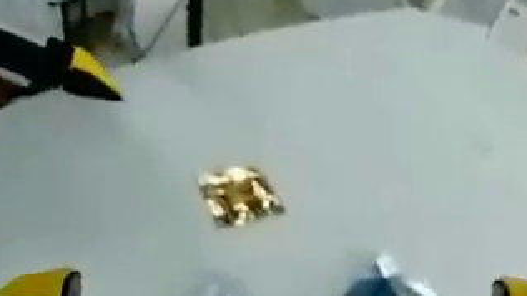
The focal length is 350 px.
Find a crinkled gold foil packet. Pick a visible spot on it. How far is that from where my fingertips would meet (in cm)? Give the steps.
Where the fingertips would meet: at (316, 260), depth ≈ 12.8 cm
Crinkled gold foil packet: at (240, 197), depth ≈ 30.9 cm
Ahead = object depth - fingertip depth = 30.9 - 12.8 = 18.1 cm
Right of the fingertips ≈ -5.3 cm
Down from the fingertips ≈ 1.7 cm
Distance = √(ahead² + right² + down²) = √(18.1² + (-5.3)² + 1.7²) = 18.9 cm
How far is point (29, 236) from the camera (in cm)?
22.8
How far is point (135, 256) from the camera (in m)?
0.240
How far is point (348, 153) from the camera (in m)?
0.379
